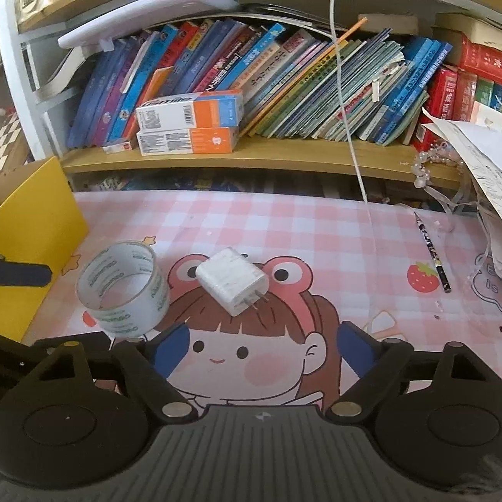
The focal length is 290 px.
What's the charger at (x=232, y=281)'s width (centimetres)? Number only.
5.6
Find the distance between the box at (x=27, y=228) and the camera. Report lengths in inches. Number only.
9.3
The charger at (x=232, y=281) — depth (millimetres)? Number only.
237
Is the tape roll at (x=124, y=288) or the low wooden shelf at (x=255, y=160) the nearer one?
tape roll
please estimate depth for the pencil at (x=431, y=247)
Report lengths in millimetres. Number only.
282
